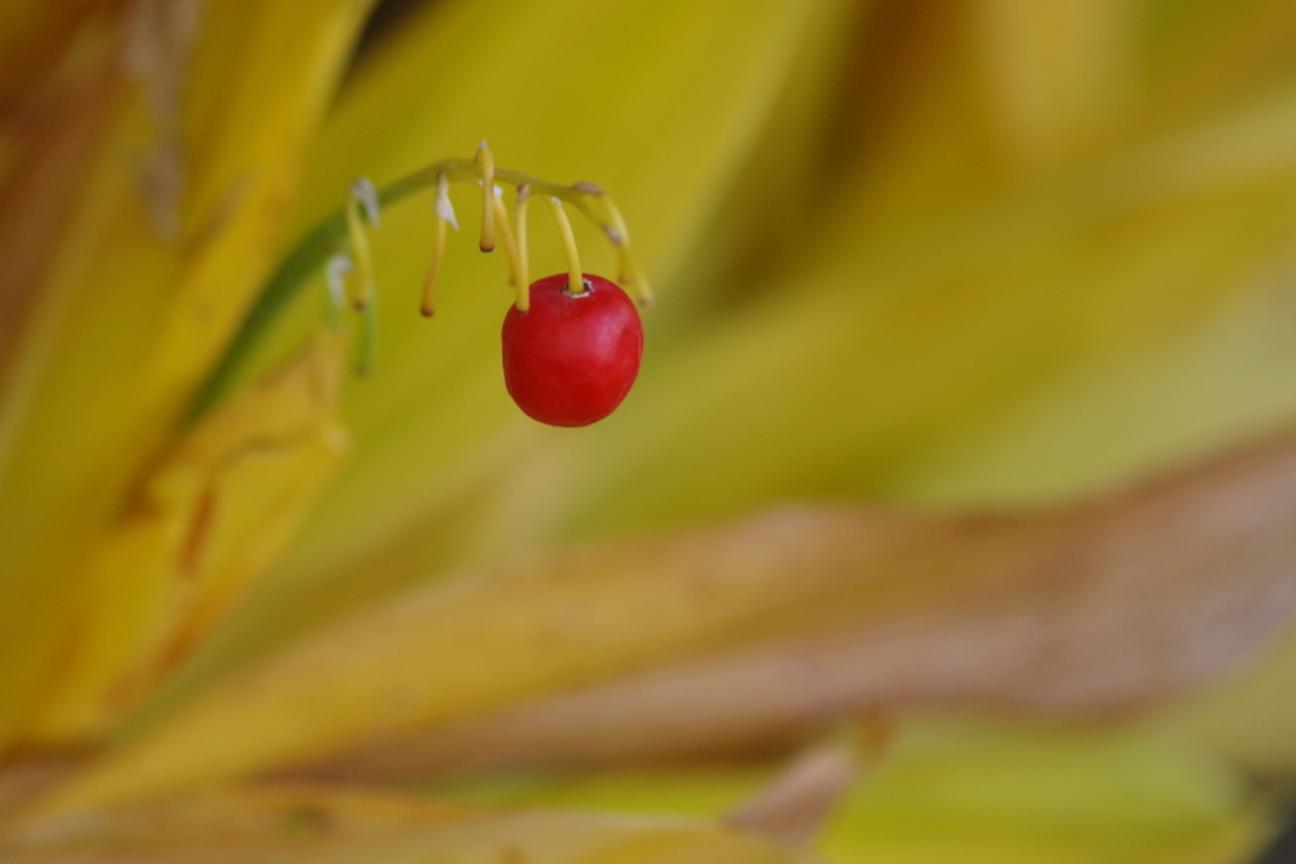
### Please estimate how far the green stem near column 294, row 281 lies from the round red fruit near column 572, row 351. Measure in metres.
Approximately 0.027 m.

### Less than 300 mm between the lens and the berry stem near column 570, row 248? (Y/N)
Y

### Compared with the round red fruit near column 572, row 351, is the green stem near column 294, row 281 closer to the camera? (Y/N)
N

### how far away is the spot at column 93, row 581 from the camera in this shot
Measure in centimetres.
Maybe 14.7 cm.

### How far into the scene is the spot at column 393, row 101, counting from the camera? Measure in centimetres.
About 16.8 cm.

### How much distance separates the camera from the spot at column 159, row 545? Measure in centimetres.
Estimated at 14.4 cm.

